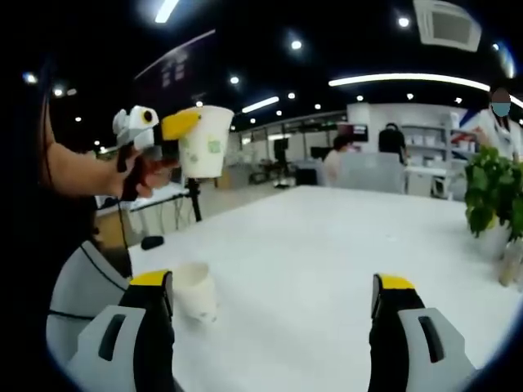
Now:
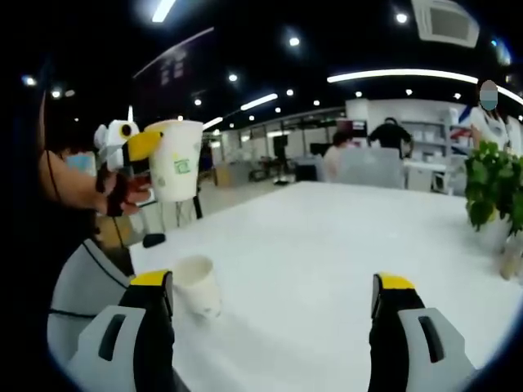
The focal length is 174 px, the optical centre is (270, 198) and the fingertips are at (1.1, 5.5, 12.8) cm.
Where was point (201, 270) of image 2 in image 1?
[197, 274]
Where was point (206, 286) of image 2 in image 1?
[202, 290]
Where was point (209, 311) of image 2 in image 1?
[205, 316]
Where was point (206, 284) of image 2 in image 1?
[202, 288]
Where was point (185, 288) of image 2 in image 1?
[181, 292]
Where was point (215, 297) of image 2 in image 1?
[211, 301]
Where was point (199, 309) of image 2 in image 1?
[195, 313]
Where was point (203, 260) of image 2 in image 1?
[199, 264]
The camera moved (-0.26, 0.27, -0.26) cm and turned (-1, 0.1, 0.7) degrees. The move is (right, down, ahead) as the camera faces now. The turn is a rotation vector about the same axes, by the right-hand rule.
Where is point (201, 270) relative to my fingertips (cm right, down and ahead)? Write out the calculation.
Match in image 1: (197, 274)
Lens distortion: too large to triangulate
Estimated depth: about 23.4 cm
Right of the camera: about -10.5 cm
Down from the camera: about 11.0 cm
From the fingertips = (right, down, depth) - fingertips = (-10.5, 11.0, 23.4) - (1.1, 5.5, 12.8) = (-11.6, 5.5, 10.6) cm
Is that point where the fingertips would close? no
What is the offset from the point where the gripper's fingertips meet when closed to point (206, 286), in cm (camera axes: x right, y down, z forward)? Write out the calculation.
Match in image 1: (202, 290)
Lens distortion: too large to triangulate
Estimated depth: about 19.8 cm
Right of the camera: about -8.4 cm
Down from the camera: about 11.6 cm
From the fingertips = (right, down, depth) - fingertips = (-8.4, 11.6, 19.8) - (1.1, 5.5, 12.8) = (-9.5, 6.1, 7.0) cm
Is that point where the fingertips would close? no
